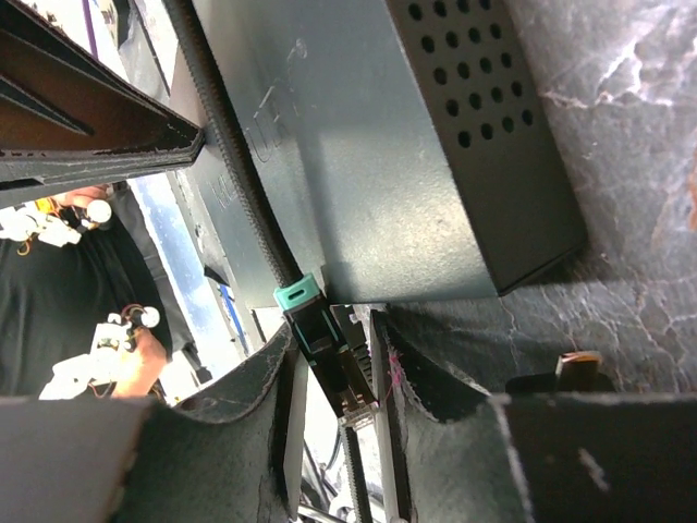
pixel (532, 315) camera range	9.3 cm
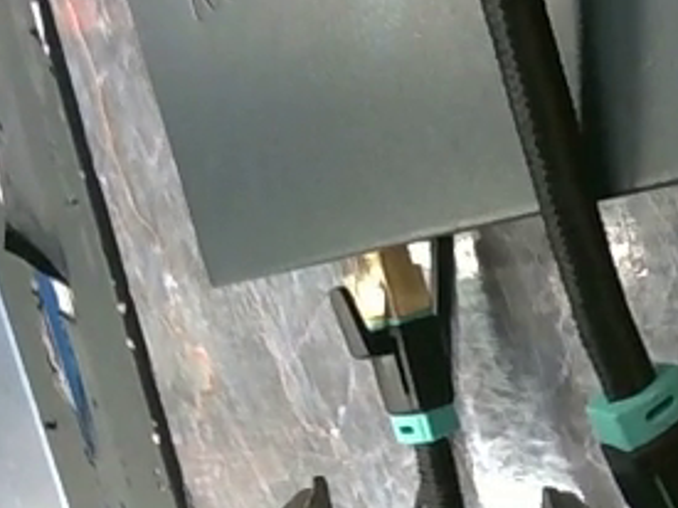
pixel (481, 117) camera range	12.0 cm
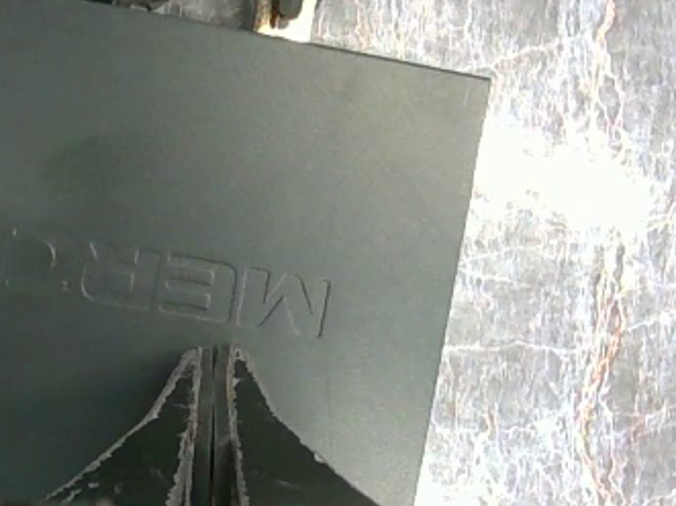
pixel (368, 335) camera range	15.8 cm
